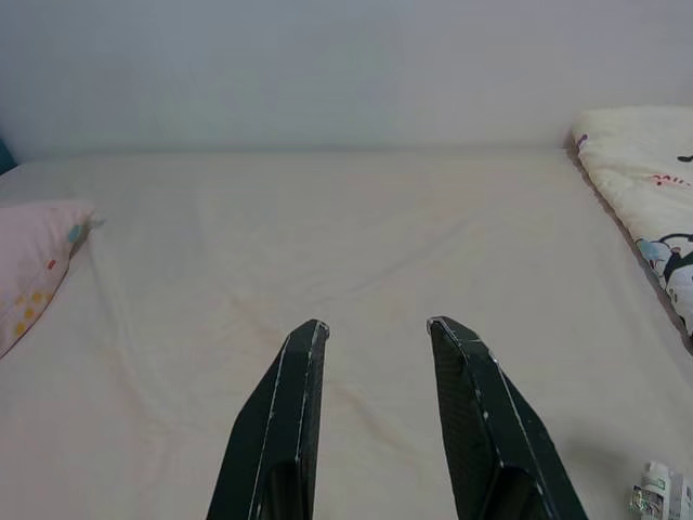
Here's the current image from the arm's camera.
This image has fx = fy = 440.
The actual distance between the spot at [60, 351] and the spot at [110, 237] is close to 25 centimeters.
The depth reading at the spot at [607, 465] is 43 centimeters.
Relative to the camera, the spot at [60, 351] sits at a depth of 59 centimeters.
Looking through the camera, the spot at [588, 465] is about 43 centimeters away.
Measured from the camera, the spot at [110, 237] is 77 centimeters away.
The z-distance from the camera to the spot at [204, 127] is 97 centimeters.
